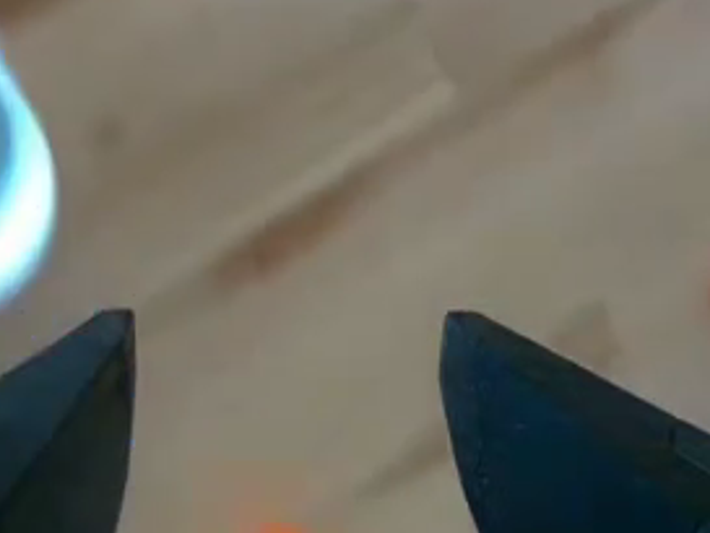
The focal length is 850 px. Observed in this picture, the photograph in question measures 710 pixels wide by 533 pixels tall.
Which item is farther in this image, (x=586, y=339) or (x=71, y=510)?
(x=586, y=339)

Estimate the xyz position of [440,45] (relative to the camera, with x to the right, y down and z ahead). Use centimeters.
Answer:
(2.6, -6.9, 26.6)

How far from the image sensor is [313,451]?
28.9 centimetres

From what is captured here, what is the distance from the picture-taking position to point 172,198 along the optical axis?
0.24 meters

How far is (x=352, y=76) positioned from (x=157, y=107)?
6.1cm

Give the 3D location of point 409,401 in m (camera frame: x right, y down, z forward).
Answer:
(0.017, 0.046, 0.299)

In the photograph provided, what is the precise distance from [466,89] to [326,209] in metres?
0.06

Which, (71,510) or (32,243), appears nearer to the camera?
(71,510)

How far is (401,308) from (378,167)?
0.05 m

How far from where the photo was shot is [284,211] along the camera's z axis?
260 mm

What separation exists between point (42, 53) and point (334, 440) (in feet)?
0.52

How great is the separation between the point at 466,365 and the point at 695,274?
0.26 metres

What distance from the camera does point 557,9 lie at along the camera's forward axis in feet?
0.91

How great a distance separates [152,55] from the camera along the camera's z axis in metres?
0.23

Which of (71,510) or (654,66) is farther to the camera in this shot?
(654,66)

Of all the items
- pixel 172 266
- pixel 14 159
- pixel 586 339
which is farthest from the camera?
pixel 586 339

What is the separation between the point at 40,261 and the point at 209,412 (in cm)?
7.4

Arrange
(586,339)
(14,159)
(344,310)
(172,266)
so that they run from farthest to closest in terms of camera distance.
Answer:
(586,339) → (344,310) → (172,266) → (14,159)

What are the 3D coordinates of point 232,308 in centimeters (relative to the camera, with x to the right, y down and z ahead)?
(-3.9, 1.3, 26.3)

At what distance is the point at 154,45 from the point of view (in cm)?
23.0

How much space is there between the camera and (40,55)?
21.8cm

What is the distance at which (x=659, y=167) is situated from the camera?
12.28 inches

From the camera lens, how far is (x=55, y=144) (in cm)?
22.7
